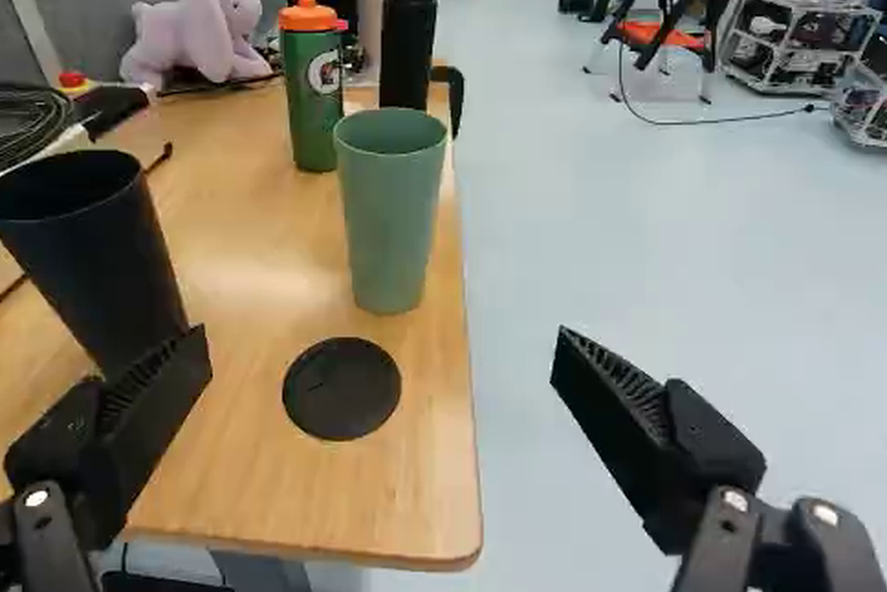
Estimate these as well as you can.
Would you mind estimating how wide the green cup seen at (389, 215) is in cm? Probably around 7.0 centimeters.
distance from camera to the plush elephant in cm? Approximately 78.6 centimeters.
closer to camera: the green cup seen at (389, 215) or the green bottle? Going with the green cup.
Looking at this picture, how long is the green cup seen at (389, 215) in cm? 18.3 centimeters, roughly.
